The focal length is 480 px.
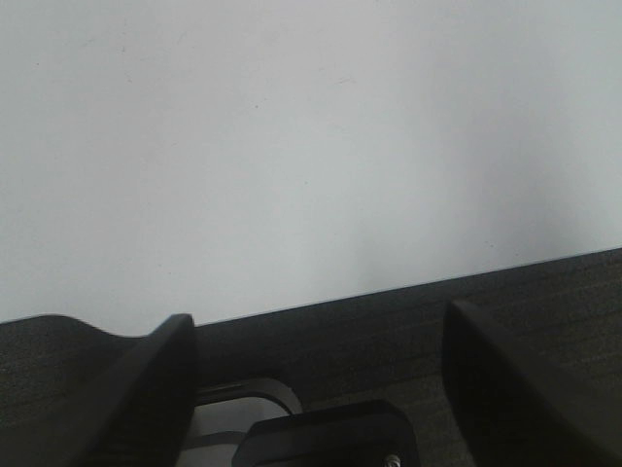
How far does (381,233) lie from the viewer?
1.030ft

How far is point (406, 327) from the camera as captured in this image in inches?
13.42

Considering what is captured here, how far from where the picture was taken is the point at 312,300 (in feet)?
1.02

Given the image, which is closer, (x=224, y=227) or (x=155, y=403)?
(x=155, y=403)

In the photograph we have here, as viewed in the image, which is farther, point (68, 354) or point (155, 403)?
point (68, 354)

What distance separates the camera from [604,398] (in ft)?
0.25

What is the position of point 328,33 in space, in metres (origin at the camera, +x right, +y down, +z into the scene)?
(0.011, -0.121, 0.323)

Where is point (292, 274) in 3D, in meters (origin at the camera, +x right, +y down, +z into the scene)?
(-0.013, 0.038, 0.313)

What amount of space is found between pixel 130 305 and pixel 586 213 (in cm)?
29.7

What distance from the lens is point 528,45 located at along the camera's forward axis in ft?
1.05

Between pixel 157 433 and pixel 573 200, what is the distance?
0.30 meters

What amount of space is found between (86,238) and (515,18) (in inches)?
12.37

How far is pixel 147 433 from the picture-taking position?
87 mm

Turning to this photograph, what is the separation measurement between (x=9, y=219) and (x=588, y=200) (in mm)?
373

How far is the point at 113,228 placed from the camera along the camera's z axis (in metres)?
0.32

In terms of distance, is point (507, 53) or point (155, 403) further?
point (507, 53)

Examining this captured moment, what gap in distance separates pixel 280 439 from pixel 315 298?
0.276 ft

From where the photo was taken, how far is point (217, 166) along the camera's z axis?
319 mm

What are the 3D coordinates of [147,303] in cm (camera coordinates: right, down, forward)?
(-10.5, 5.6, 31.2)

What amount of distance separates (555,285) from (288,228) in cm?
18.0

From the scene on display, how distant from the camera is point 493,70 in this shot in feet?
1.05
